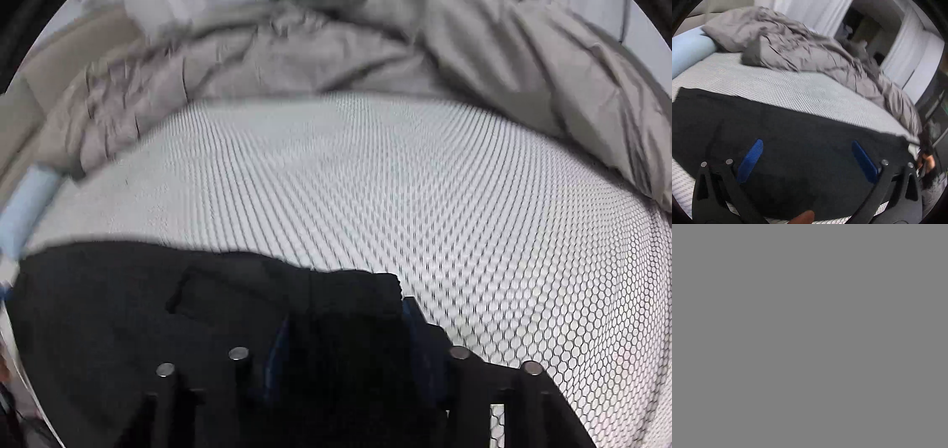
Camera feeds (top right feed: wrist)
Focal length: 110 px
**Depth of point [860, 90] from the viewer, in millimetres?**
673 millimetres

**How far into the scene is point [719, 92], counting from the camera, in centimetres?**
24.3 centimetres

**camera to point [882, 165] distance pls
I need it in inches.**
2.5 inches

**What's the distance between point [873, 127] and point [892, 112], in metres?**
0.478 metres

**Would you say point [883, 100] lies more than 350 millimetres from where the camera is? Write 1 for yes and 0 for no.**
1

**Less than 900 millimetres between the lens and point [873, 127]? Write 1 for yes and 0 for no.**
1

